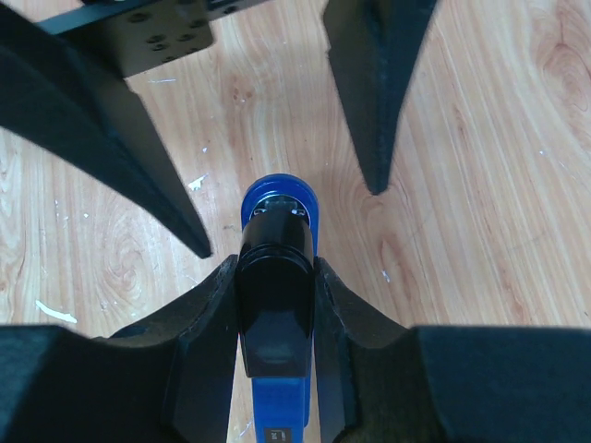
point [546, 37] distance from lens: 12.1 inches.
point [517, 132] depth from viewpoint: 11.4 inches.
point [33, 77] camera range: 2.9 inches.
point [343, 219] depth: 10.8 inches.
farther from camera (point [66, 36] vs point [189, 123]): Point [189, 123].
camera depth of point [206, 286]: 4.3 inches.
